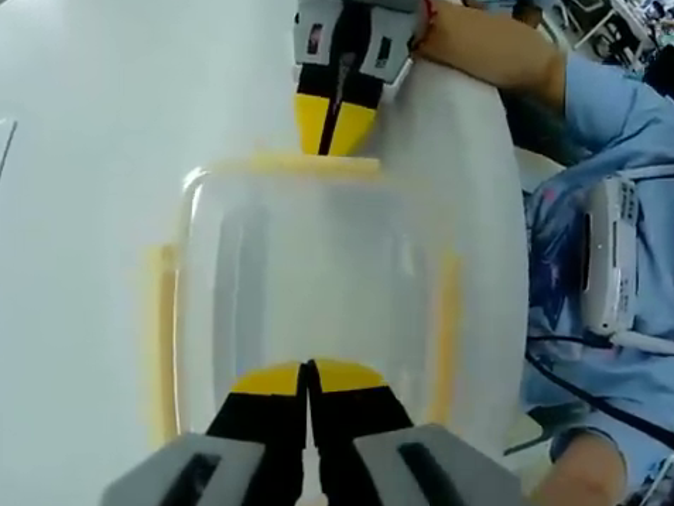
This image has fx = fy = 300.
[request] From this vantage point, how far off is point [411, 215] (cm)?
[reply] Somewhere near 22.5 centimeters.
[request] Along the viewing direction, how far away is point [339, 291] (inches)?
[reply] Its depth is about 8.2 inches.
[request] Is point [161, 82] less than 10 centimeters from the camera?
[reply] No
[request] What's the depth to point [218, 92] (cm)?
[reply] About 20.9 centimeters from the camera.
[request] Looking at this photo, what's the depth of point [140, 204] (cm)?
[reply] Approximately 19.0 centimeters.
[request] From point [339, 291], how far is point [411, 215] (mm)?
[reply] Looks like 80 millimeters.
